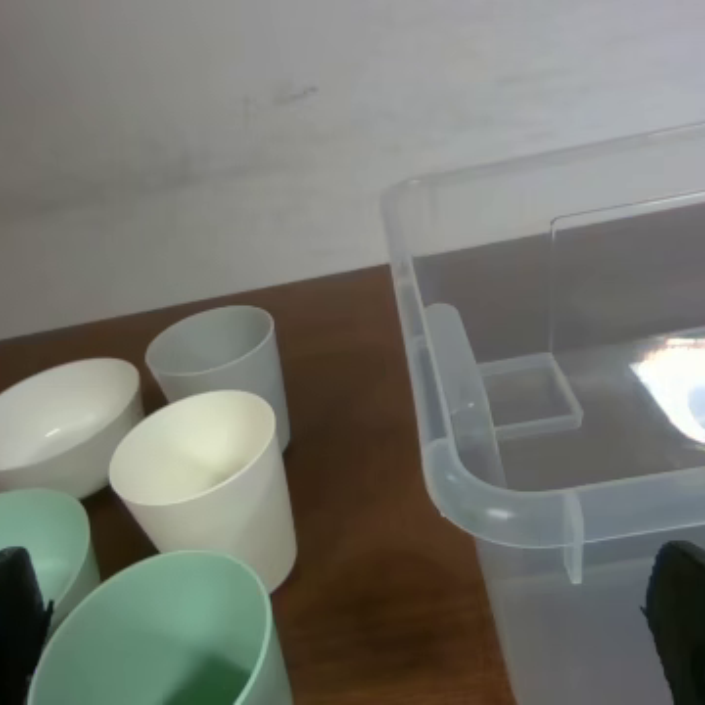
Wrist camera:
Fingertips to the teal cup located at <165, 643>, what's the distance? (Unit: metres)
Answer:
0.174 meters.
Fingertips to the white bowl located at <40, 439>, what's the distance? (Unit: metres)
Answer:
0.419 meters.
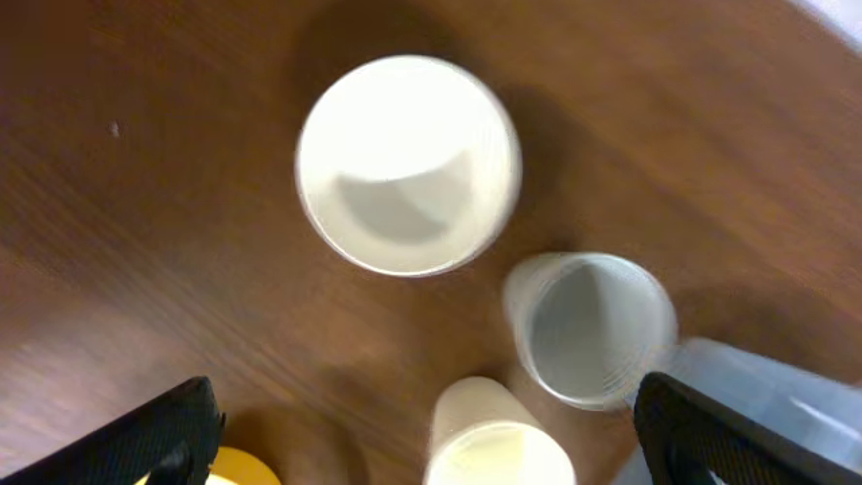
Fingertips to the white bowl located at <408, 154>, what's the distance? (Unit: metres)
Answer:
0.205 meters.
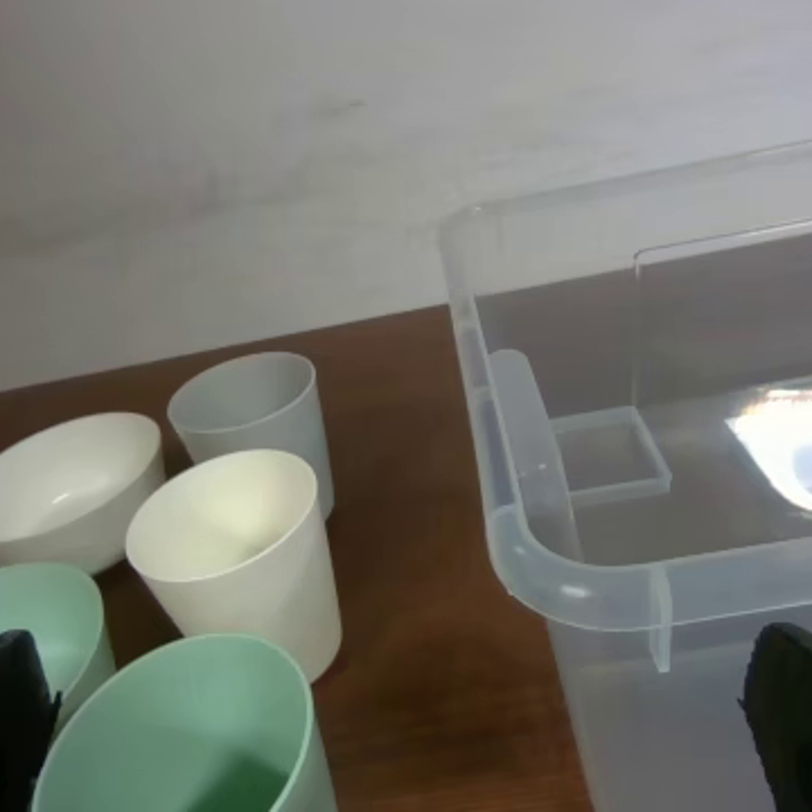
Fingertips to the teal cup located at <190, 740>, what's the distance? (Unit: metres)
Answer:
0.174 meters.
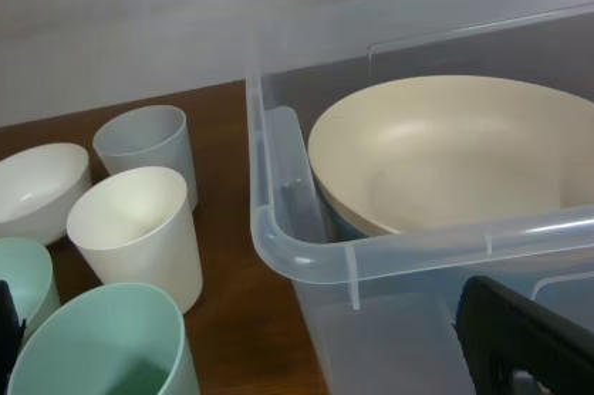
Fingertips to the white bowl located at <16, 202>, what's the distance? (Unit: metres)
Answer:
0.419 meters.
